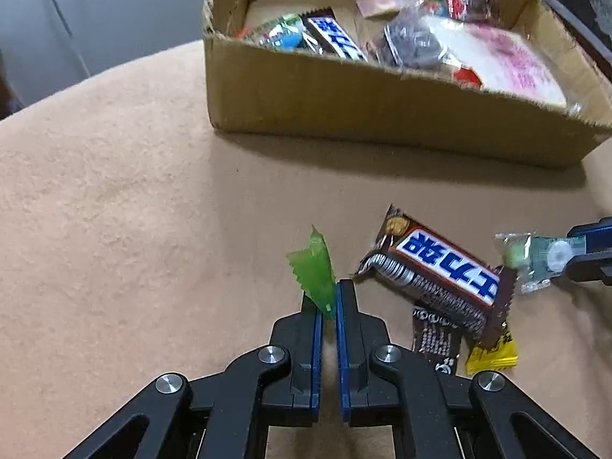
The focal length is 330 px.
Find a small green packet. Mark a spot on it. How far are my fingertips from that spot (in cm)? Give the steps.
Where the fingertips would meet: pixel (328, 289), depth ≈ 13.1 cm
Small green packet: pixel (315, 269), depth ≈ 10.8 cm
Forward = object depth - fingertip depth = 10.8 - 13.1 = -2.3 cm
Right of the fingertips ≈ -0.4 cm
Down from the fingertips ≈ -1.3 cm
Straight-line distance = √(forward² + right² + down²) = √((-2.3)² + (-0.4)² + (-1.3)²) = 2.7 cm
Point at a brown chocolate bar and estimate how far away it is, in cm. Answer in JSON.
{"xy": [442, 271], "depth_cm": 13.0}
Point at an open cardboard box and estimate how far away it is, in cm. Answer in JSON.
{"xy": [389, 115], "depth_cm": 14.3}
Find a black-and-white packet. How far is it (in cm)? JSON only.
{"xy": [435, 339], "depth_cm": 13.0}
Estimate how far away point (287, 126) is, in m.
0.154
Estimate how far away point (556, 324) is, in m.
0.151
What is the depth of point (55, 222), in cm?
11.9
